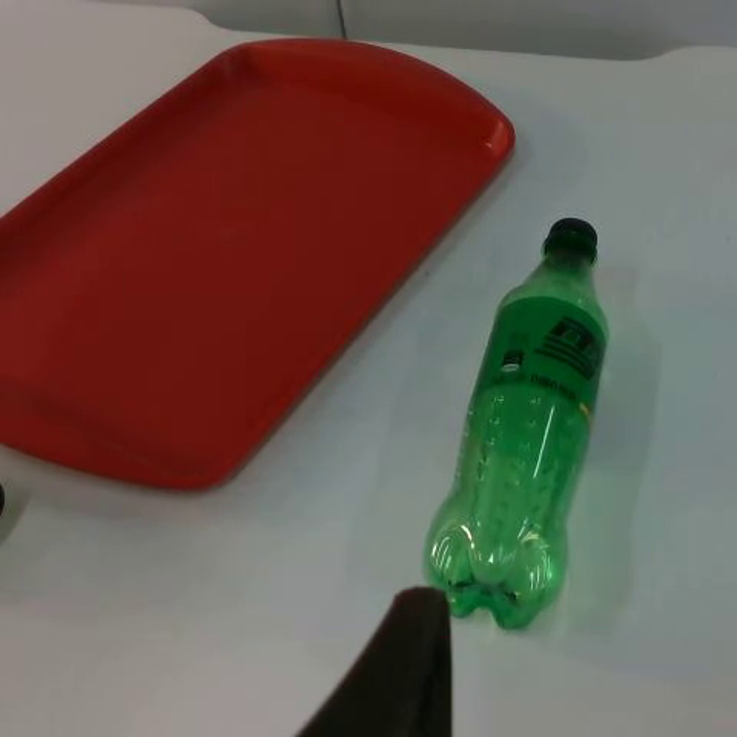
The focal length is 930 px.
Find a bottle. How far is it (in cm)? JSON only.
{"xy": [496, 541], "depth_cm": 40.1}
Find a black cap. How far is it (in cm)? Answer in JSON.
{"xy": [571, 234], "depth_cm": 53.0}
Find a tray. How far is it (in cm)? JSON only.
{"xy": [195, 267], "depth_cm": 58.3}
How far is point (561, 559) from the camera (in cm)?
41.9
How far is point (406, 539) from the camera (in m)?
0.454
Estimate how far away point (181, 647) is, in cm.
42.5
